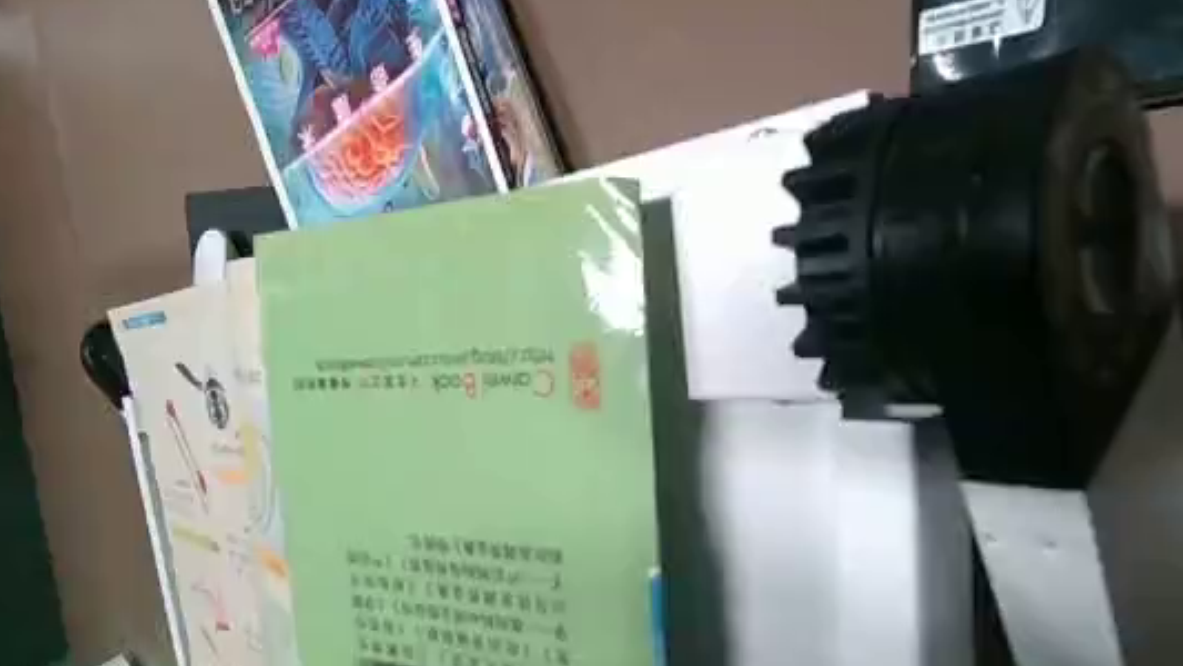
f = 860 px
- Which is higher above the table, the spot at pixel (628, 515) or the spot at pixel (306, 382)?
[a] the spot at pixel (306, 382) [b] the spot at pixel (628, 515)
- [a]
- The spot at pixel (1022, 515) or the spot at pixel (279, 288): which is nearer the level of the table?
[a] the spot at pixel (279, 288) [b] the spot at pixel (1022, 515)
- [b]
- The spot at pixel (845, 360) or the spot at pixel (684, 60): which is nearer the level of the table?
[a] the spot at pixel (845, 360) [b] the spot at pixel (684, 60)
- [b]
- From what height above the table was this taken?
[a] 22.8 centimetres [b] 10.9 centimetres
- [a]
